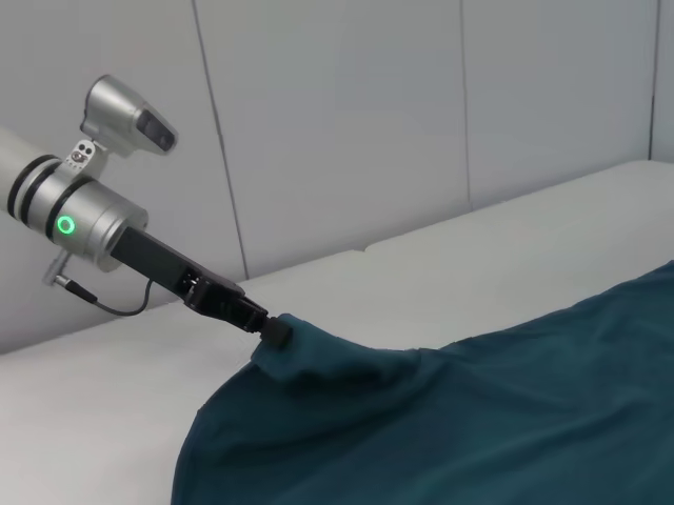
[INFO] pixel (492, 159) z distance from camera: 104.6 cm
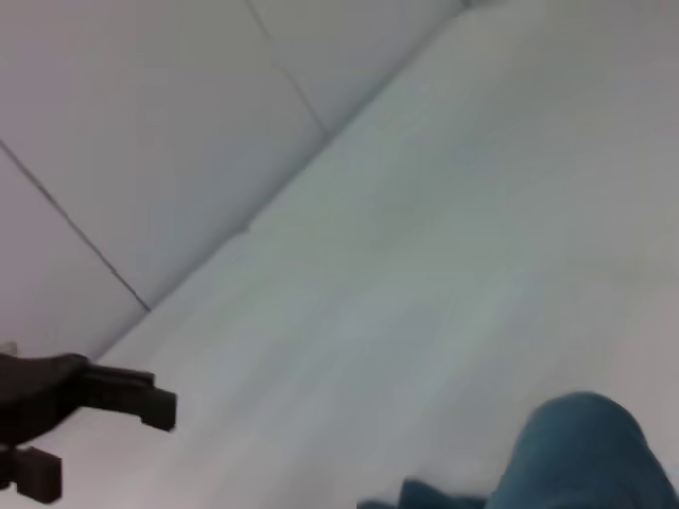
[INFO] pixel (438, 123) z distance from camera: 86.8 cm
